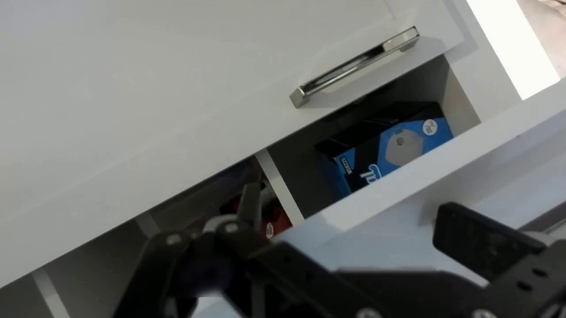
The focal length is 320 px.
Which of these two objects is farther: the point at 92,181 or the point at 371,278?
the point at 92,181

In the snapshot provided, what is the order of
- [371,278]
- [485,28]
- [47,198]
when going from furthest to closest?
[485,28] → [47,198] → [371,278]

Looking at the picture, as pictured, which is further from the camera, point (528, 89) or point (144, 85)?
point (528, 89)

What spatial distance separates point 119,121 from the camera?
0.33m

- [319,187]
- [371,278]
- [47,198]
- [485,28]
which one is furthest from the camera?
[485,28]

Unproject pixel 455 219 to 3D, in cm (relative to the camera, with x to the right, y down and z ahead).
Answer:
(7.3, 2.6, 14.0)

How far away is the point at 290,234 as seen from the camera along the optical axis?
0.15 metres

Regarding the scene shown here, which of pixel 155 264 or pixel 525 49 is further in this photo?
pixel 525 49

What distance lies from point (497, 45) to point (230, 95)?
65.9 centimetres

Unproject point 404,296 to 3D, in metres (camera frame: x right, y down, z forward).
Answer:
(0.032, 0.036, 0.086)

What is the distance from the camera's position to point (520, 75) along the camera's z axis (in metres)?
0.71

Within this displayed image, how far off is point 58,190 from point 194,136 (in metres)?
0.15

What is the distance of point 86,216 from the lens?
327 mm

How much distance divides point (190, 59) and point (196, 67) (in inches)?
0.44

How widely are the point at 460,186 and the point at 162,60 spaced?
0.31 meters

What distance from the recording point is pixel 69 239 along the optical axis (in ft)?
1.07

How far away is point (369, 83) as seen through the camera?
0.35 meters

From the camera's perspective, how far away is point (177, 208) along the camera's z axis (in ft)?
1.60

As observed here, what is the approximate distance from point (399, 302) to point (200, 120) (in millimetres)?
290

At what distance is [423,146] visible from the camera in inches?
17.56

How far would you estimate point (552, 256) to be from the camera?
0.11 m

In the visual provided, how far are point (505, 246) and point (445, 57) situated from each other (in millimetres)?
337

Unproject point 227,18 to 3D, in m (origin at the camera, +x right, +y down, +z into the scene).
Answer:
(-0.061, -0.150, 0.346)
